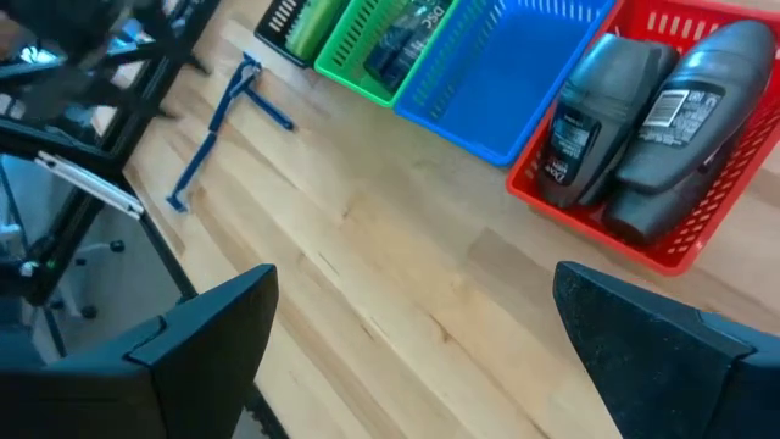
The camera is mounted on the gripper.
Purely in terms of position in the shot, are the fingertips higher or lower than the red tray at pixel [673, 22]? lower
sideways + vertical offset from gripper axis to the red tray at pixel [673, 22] right: 6.8 in, up: 3.3 in
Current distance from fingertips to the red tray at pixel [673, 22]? 10.5 in
